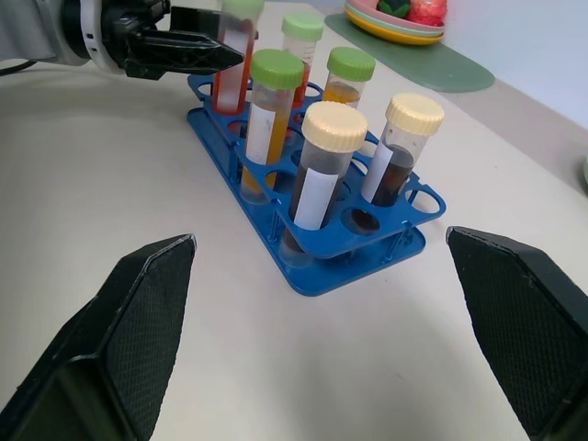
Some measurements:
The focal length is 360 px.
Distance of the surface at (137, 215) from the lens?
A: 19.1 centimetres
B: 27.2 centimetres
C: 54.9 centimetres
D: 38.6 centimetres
B

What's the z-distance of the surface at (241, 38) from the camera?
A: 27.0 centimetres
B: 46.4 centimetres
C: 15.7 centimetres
A

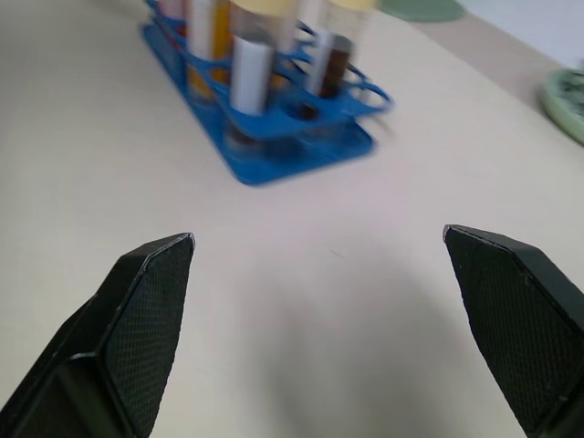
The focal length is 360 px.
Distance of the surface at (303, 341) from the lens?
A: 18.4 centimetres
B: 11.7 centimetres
A

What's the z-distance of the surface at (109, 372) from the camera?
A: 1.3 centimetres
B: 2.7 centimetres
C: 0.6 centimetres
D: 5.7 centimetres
D

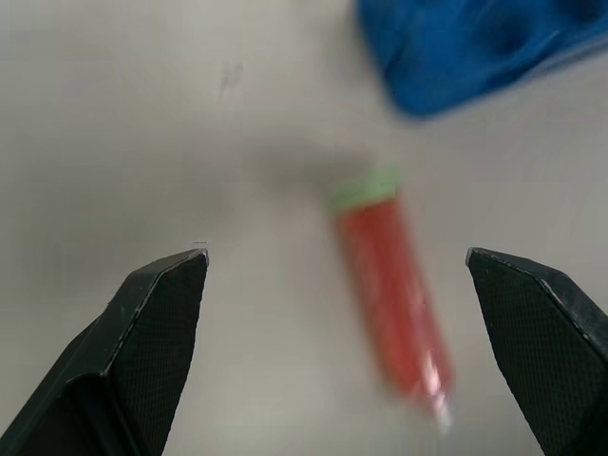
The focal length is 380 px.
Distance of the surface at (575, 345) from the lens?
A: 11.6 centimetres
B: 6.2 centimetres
B

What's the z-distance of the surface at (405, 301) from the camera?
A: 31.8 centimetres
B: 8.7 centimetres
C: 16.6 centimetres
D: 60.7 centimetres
C

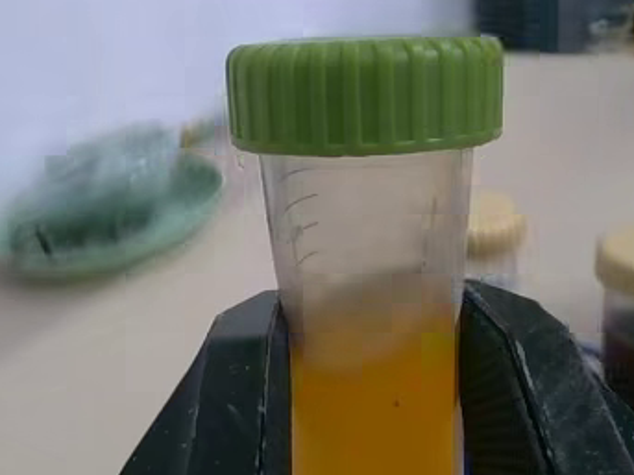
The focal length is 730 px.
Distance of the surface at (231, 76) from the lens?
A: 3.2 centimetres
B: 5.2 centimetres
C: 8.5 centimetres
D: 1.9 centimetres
C

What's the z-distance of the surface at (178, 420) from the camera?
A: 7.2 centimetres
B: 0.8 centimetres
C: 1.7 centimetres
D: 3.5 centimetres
A

